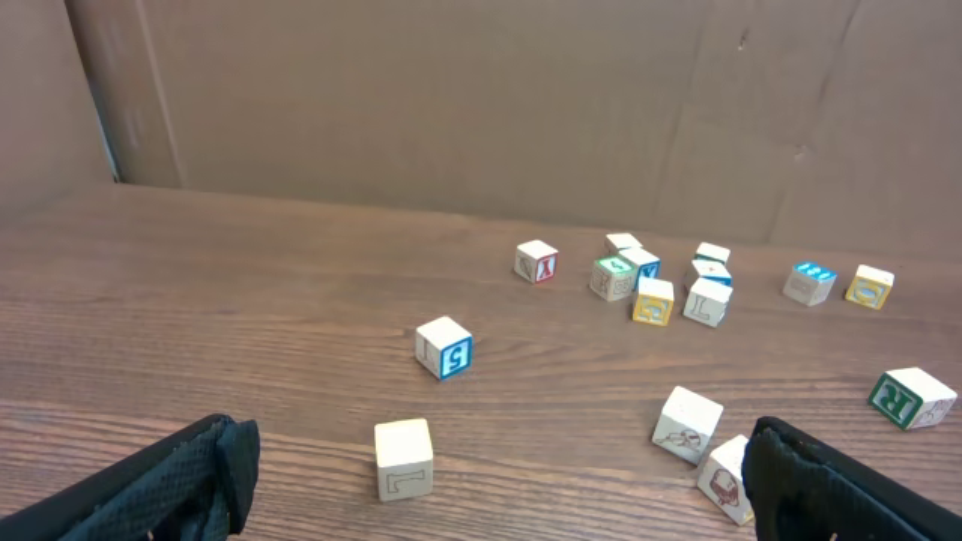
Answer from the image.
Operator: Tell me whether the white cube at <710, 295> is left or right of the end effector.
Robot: Right
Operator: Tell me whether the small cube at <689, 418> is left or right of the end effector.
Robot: Right
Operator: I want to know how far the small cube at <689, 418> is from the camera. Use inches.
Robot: 11.7 in
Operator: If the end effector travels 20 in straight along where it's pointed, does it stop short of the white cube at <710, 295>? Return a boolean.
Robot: False
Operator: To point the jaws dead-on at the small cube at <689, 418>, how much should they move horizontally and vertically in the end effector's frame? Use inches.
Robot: 5.0 in right / 5.5 in down
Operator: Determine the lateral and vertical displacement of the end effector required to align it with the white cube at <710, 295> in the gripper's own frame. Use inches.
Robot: 7.9 in right / 5.4 in down
